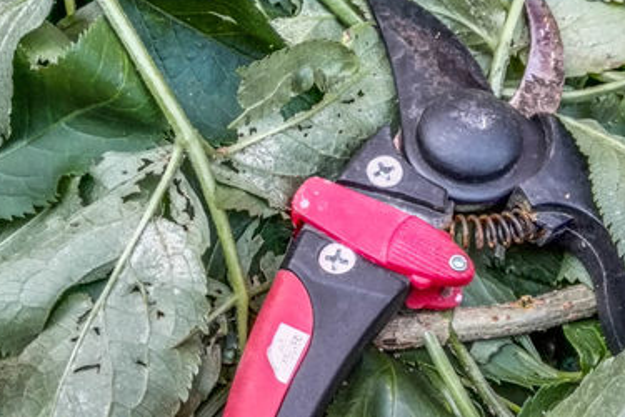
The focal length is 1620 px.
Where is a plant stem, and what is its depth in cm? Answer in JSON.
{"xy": [119, 266], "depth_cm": 46.2}
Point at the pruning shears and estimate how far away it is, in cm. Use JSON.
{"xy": [417, 211], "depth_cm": 46.2}
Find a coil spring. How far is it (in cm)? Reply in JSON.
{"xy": [494, 229], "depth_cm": 46.7}
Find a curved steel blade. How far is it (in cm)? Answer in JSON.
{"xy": [540, 60], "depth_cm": 49.9}
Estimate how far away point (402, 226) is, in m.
0.453
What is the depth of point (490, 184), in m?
0.468
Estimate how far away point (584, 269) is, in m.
0.476
